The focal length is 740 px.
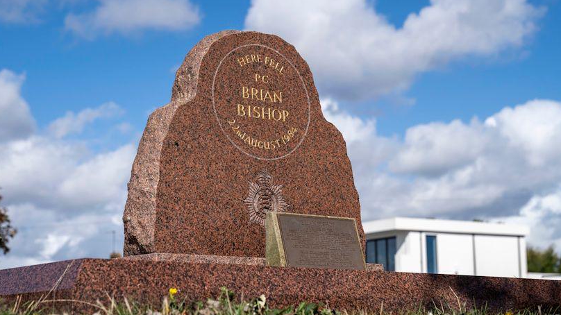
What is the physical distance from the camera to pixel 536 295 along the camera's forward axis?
9430mm

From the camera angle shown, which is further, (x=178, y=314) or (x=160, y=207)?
(x=160, y=207)

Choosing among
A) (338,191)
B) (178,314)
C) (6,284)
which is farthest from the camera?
(338,191)

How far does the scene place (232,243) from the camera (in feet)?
30.6

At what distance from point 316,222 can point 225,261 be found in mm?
1234

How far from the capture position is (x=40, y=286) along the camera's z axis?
683 centimetres

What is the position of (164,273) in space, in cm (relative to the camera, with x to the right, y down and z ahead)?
(-109, 109, 690)

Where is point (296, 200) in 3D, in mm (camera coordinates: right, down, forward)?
(211, 579, 10065)

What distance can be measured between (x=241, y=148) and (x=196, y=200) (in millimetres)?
995

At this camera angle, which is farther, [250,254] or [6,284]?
[250,254]

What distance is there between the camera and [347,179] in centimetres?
1074

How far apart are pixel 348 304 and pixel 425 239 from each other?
30.5 metres

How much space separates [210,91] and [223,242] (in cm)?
198

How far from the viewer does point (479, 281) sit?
894 cm

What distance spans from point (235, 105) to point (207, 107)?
0.46m

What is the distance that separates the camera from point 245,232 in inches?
373

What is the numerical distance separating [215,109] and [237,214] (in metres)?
1.40

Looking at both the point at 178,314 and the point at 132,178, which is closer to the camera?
the point at 178,314

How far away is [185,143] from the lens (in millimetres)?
9211

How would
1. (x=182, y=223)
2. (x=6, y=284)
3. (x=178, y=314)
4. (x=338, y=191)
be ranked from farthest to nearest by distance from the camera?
(x=338, y=191) > (x=182, y=223) > (x=6, y=284) > (x=178, y=314)

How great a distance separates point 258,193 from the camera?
31.8 feet

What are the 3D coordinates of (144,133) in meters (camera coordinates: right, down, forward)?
(-1.73, -0.31, 9.43)

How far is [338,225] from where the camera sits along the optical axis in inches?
371
